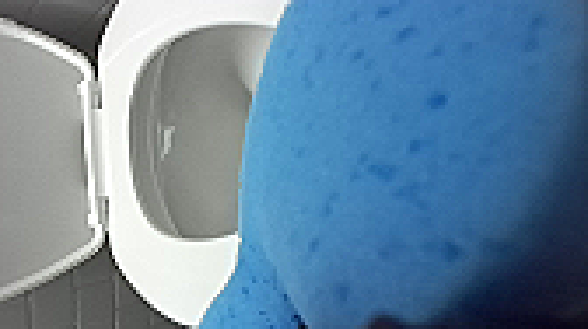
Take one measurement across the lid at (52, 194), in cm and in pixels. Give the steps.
Real size ~ 32.6 cm
Opposite edges: (52, 43), (52, 278)
Size in pixels = 278 - 43 = 235 px
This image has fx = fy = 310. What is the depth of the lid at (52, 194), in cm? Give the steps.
Depth = focal length * real size / size in pixels = 310 * 32.6 / 235 = 43.0 cm
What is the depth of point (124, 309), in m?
0.781
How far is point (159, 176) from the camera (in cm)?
45.1
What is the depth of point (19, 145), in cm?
40.9
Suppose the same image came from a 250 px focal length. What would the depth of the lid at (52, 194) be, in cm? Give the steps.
Depth = focal length * real size / size in pixels = 250 * 32.6 / 235 = 34.7 cm
